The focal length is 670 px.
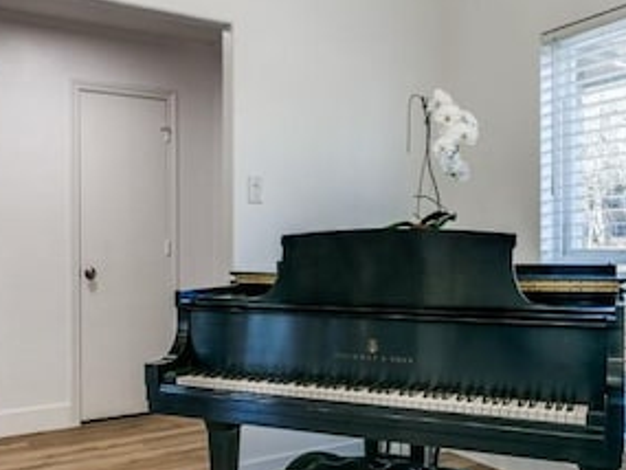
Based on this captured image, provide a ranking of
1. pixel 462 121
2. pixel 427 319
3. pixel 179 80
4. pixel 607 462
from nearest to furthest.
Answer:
pixel 607 462 < pixel 427 319 < pixel 462 121 < pixel 179 80

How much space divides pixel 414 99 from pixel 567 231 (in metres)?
1.12

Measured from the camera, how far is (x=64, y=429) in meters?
4.29

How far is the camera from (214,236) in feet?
16.1

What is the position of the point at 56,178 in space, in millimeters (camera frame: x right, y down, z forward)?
(-1626, -349, 4392)

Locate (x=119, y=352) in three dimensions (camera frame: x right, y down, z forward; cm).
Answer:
(-128, 80, 455)

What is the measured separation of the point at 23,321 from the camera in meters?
4.25

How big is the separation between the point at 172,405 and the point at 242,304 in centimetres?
38

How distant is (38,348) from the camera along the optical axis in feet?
14.1

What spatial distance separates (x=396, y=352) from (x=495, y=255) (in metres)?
0.41

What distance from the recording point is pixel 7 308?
4.21 m

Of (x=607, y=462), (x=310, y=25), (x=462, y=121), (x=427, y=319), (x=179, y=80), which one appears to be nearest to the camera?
(x=607, y=462)

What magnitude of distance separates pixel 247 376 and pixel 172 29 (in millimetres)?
2973

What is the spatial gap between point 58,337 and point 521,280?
10.4ft

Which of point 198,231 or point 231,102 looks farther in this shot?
point 198,231

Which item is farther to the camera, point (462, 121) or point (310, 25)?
point (310, 25)

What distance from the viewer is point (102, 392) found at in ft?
14.7

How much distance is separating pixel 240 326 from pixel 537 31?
2112mm

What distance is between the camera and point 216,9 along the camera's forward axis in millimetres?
3096

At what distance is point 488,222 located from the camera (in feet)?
11.5

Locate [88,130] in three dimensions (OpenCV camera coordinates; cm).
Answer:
(-145, -68, 451)

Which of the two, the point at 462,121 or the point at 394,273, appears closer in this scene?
the point at 394,273

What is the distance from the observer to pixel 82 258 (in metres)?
4.46
